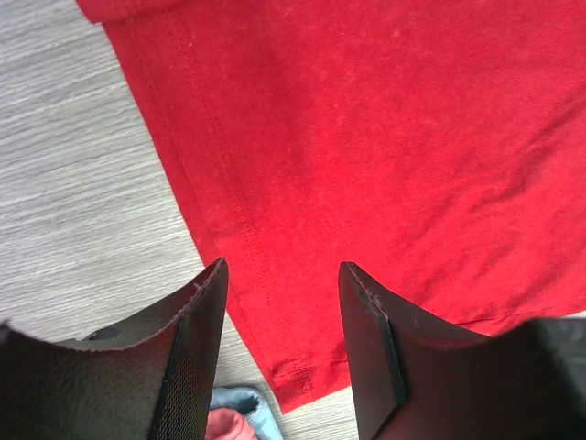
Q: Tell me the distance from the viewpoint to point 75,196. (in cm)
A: around 19.2 centimetres
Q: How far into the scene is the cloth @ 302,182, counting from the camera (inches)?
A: around 7.7 inches
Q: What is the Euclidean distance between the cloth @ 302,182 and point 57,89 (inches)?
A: around 5.0 inches
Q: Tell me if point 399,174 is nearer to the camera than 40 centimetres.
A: yes
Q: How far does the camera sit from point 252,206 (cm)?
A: around 20.0 centimetres
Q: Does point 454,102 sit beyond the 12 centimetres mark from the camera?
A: yes
